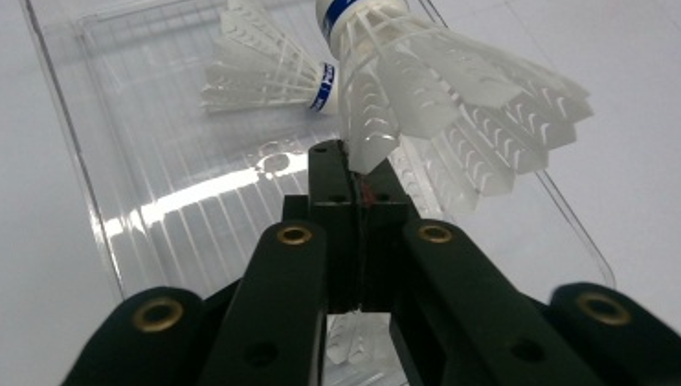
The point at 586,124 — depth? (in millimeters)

Close to 269 mm.

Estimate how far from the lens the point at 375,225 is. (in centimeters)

8.9 cm, roughly.

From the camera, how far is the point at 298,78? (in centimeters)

Approximately 20.1 cm.

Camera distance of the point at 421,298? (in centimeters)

Estimated at 7.3 cm.

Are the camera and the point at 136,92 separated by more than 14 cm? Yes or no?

yes

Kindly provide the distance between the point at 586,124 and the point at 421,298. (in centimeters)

Roughly 25.3 cm in a straight line.

